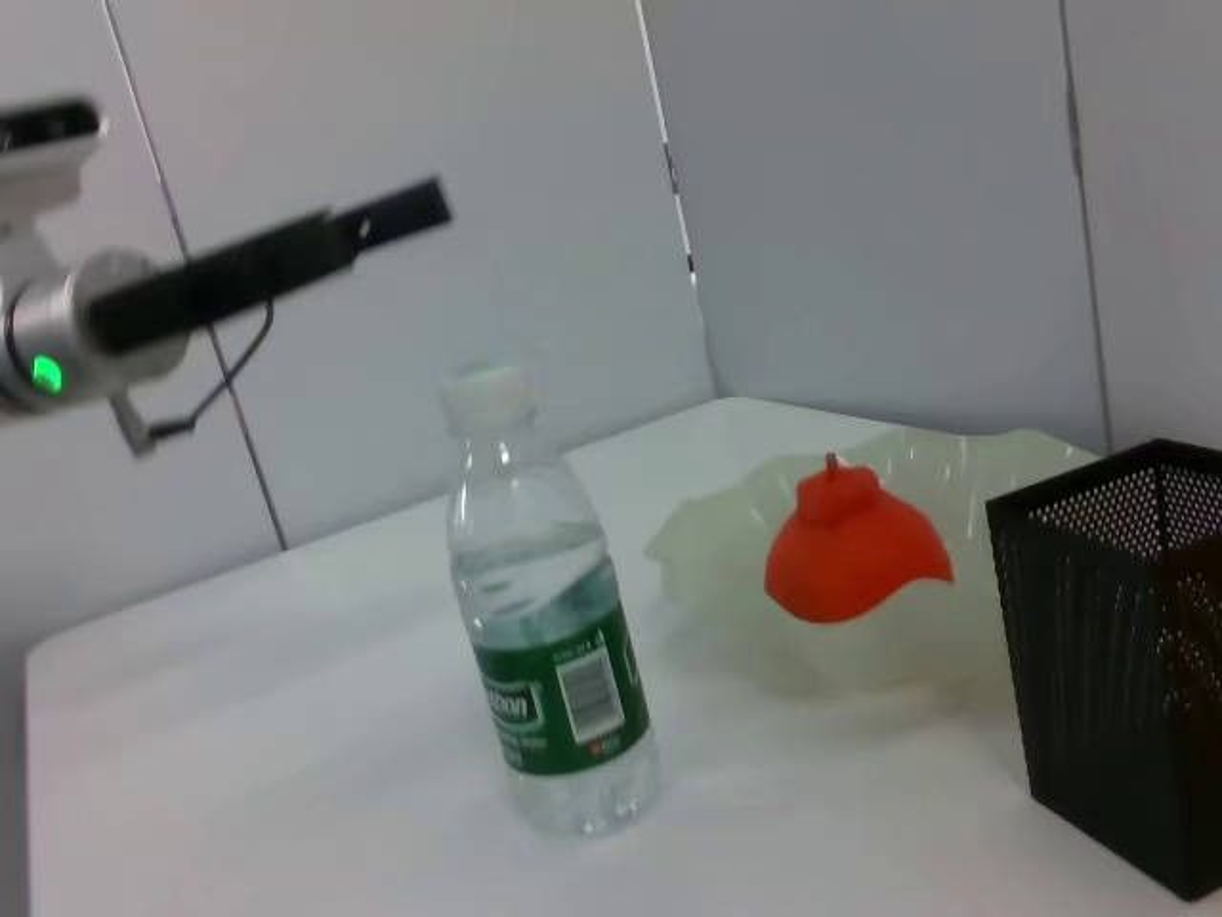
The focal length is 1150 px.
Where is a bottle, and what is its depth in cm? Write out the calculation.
Pixel: (537, 587)
Edge pixels: (476, 370), (604, 832)
Size in pixels = sqrt((604 - 476)**2 + (832 - 370)**2) = 479 px
True size ~ 17.9 cm
Depth = focal length * true size / size in pixels = 1150 * 17.9 / 479 = 43.0 cm
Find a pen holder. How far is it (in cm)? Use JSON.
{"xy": [1104, 549], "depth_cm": 32.4}
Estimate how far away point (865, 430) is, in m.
0.860
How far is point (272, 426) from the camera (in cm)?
88.7
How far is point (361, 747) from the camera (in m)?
0.555
